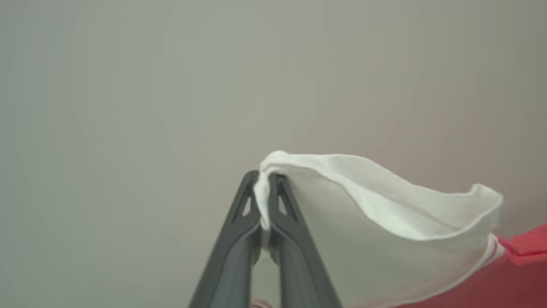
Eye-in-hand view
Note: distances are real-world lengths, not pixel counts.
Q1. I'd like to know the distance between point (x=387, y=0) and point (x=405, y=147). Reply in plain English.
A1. The real-world distance between point (x=387, y=0) and point (x=405, y=147) is approximately 5.4 inches.

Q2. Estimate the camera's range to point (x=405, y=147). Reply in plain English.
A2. Relative to the camera, point (x=405, y=147) sits at a depth of 11.4 inches.

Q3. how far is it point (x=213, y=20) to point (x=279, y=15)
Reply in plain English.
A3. Straight-line distance, point (x=213, y=20) to point (x=279, y=15): 2.2 inches.

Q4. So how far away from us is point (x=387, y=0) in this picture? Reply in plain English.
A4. In this image, the depth of point (x=387, y=0) is roughly 10.1 inches.

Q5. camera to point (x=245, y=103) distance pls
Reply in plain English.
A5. Point (x=245, y=103) appears at a camera distance of 9.9 inches.

